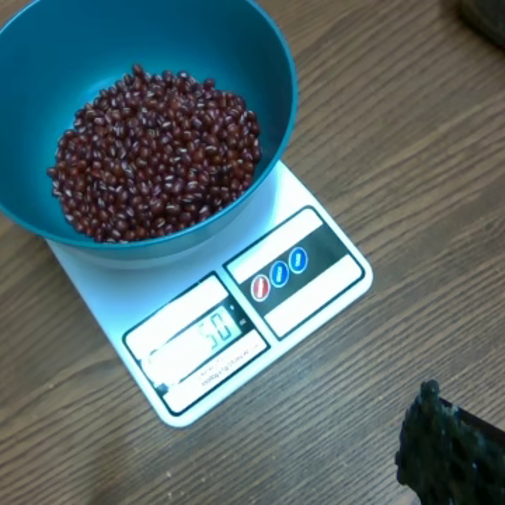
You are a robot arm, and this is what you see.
The blue bowl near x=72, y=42 sits on which side of the fingers, left or right?
left
Could you estimate how far the white scale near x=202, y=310 is from the camera?
~26.7 cm
How far must the end effector move forward until its tips are level with the blue bowl?
~23.1 cm
